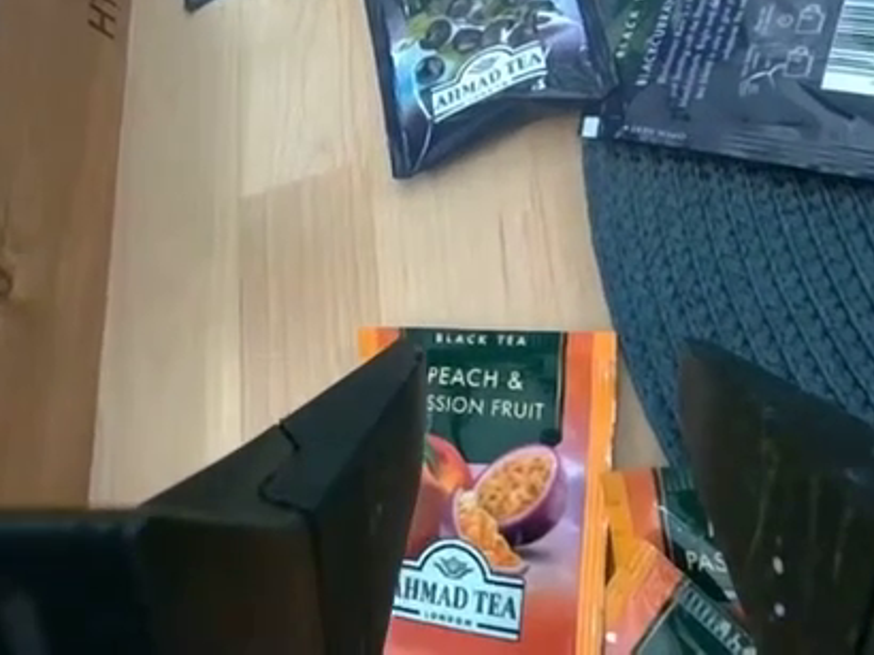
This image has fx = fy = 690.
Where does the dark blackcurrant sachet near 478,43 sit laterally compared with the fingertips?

left by 1.4 cm

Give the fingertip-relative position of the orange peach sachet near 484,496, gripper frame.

left by 1.2 cm, down by 4.5 cm, forward by 3.0 cm

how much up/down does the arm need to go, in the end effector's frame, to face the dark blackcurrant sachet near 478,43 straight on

up by 4.7 cm

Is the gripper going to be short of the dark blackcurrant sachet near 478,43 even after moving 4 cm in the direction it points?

yes

